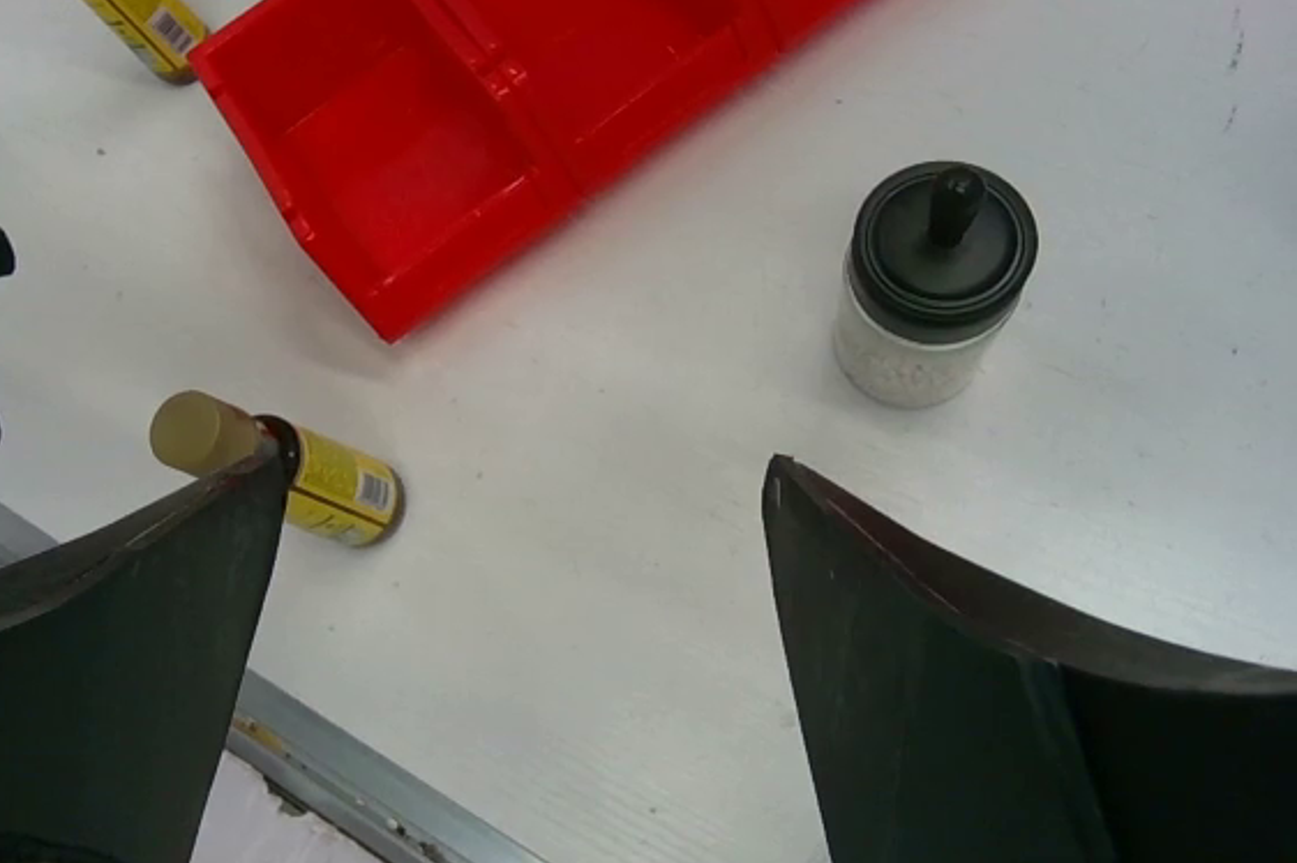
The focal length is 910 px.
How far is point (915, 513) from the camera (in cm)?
39.2
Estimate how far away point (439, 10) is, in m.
0.437
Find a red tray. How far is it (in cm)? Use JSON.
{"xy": [474, 65], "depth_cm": 42.0}
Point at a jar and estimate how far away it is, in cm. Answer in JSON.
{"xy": [945, 241], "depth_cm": 30.6}
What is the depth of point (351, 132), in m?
0.519
